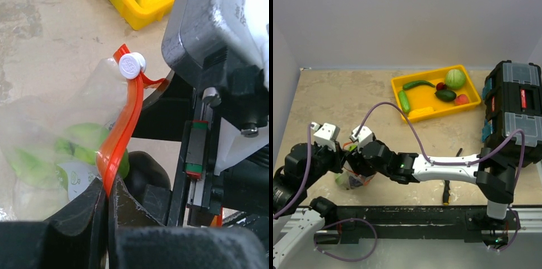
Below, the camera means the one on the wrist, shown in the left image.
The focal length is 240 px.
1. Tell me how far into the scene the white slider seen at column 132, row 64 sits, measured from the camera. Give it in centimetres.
I'd say 15.2 centimetres.
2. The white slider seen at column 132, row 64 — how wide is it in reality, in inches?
Roughly 0.7 inches.
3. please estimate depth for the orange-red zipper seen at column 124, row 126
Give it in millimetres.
It's about 133 millimetres away.
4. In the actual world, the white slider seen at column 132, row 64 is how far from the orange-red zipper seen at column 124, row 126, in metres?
I get 0.044 metres.
